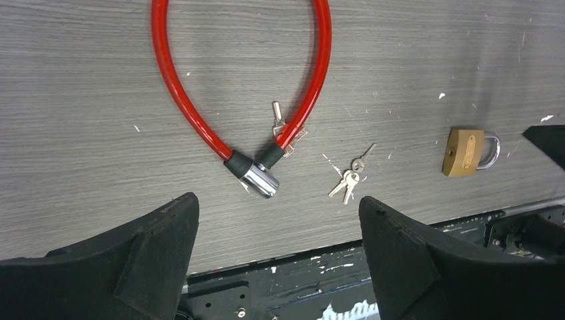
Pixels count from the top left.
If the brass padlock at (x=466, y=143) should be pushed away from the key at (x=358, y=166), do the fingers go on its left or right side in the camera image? left
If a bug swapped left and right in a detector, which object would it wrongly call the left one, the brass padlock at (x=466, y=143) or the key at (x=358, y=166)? the brass padlock
